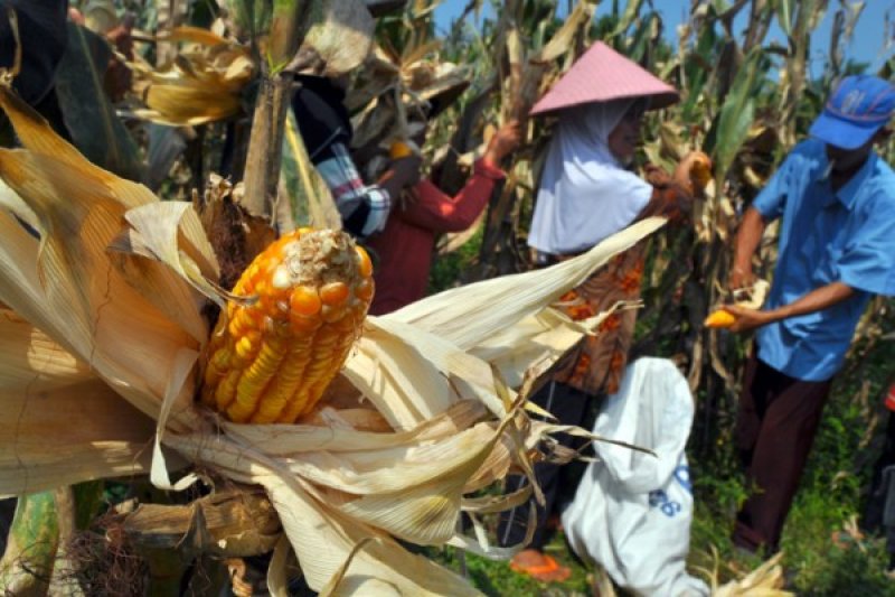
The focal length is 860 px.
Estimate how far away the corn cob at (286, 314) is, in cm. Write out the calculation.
Edges: (342, 230), (234, 423)
Physical size: about 16.9 cm
Apparent size = sqrt((342 - 234)^2 + (423 - 230)^2) = 221 px
Distance from the camera = focal length * physical size / apparent size = 860 * 16.9 / 221 = 65.8 cm
